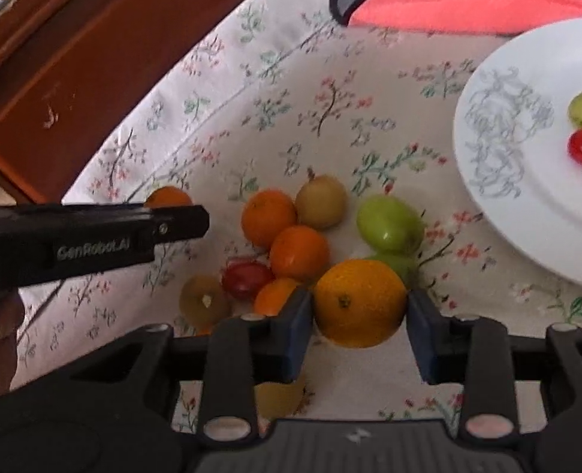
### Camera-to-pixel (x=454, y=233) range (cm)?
20.7 cm

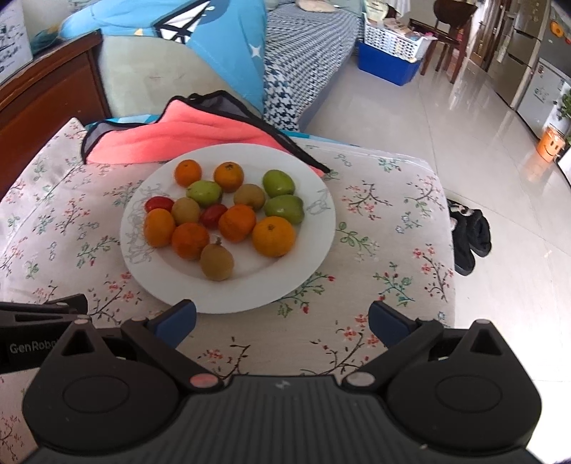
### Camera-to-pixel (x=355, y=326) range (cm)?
19.9 cm

